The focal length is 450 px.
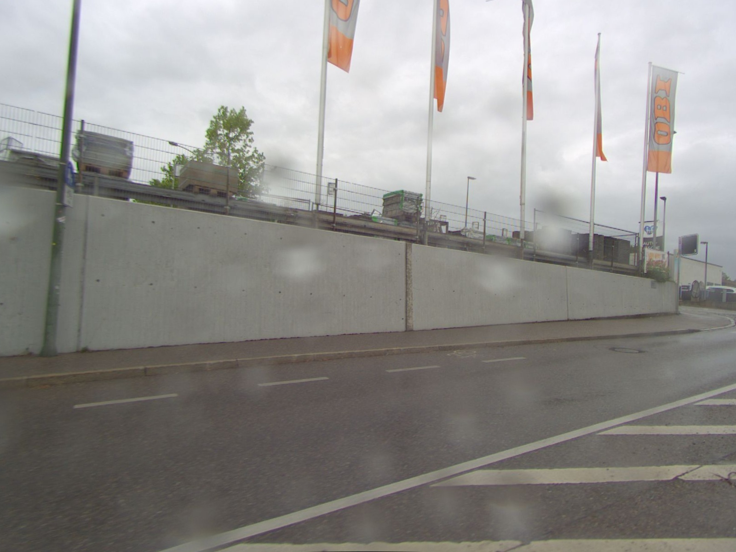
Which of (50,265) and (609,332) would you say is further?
(609,332)

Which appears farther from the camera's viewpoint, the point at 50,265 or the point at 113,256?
the point at 113,256

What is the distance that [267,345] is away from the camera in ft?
29.6

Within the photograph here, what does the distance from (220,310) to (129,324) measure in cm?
156

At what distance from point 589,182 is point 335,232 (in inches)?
455

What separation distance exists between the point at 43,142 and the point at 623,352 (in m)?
10.8

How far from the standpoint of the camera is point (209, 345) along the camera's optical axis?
8.45 m

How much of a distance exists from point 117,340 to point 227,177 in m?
3.88

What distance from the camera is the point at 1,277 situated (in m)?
6.87

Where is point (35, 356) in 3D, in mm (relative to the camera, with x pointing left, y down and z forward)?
(5108, 1194, 6939)

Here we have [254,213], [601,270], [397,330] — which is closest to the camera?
[254,213]

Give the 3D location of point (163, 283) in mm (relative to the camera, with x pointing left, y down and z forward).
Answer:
(3665, 133, 8133)

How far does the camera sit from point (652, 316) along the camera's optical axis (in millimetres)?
16647

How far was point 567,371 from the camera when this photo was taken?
23.0 ft

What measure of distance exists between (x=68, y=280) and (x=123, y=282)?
2.61ft

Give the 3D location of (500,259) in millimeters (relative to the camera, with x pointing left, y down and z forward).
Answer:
(-3957, -474, 13498)

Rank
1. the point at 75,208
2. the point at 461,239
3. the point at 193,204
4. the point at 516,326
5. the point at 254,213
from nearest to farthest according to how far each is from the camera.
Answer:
the point at 75,208
the point at 193,204
the point at 254,213
the point at 516,326
the point at 461,239

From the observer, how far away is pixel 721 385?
625 cm

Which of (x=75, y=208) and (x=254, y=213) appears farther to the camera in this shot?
(x=254, y=213)

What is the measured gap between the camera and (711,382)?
21.1ft

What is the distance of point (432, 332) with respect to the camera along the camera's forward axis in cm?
1032

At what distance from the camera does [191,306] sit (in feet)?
27.5

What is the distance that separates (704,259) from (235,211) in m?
84.3
